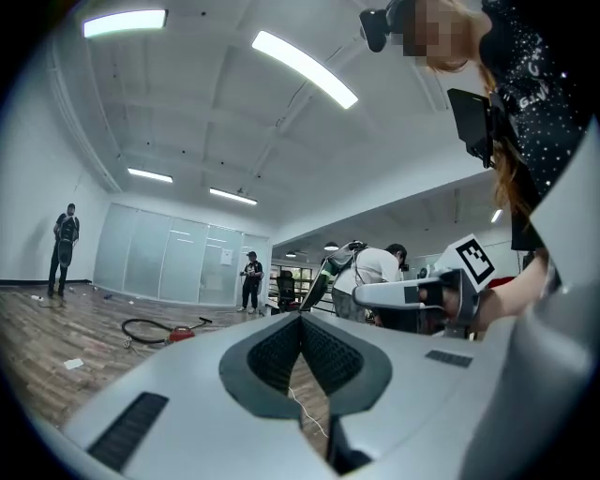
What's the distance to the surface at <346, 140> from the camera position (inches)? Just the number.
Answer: 105.1
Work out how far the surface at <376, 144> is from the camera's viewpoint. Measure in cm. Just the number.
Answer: 232.9
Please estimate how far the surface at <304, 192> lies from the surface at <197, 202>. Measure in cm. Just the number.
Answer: 345.5
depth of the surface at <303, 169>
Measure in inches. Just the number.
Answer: 144.3
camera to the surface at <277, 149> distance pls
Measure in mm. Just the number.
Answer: 3053
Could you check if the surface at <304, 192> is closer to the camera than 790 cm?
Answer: Yes.
